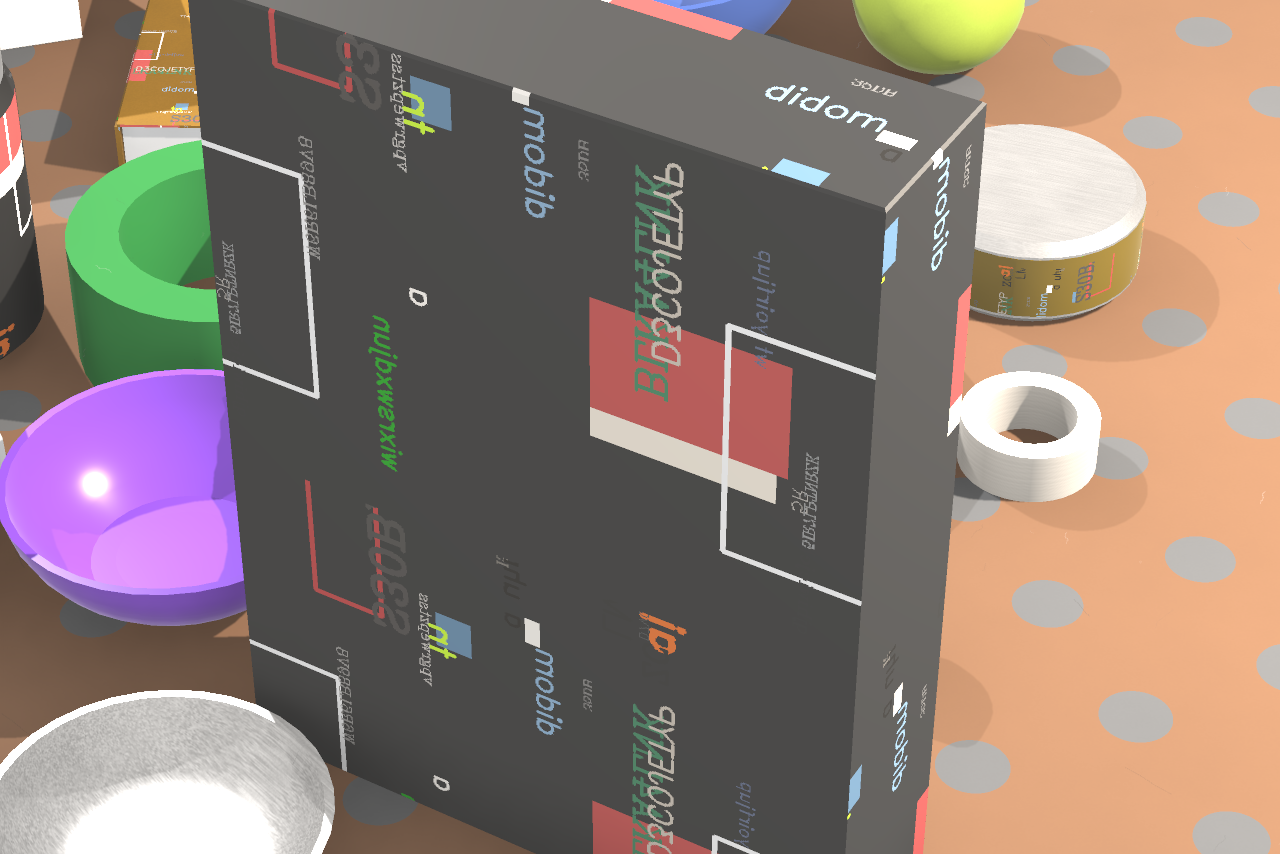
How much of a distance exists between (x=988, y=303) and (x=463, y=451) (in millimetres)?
340

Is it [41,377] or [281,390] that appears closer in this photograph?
[281,390]

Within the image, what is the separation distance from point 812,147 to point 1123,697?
30.7cm

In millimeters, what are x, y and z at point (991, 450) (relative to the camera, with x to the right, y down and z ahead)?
(118, 8, 1081)

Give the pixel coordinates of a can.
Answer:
(1053, 224)

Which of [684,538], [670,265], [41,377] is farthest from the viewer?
[41,377]

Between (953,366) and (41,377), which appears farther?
(41,377)

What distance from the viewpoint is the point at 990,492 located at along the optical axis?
3.581 ft

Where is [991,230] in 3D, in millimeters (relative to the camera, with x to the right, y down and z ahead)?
(126, -71, 1152)

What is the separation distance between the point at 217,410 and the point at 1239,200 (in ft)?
1.34

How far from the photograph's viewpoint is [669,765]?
0.90m

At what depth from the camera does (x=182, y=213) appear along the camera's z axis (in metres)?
1.17

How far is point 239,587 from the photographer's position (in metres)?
1.00

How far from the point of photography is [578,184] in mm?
797

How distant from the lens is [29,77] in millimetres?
1294

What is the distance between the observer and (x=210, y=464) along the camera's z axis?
108.5 centimetres

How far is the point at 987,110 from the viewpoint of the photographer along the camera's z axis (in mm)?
1278

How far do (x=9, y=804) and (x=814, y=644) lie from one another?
0.26 meters
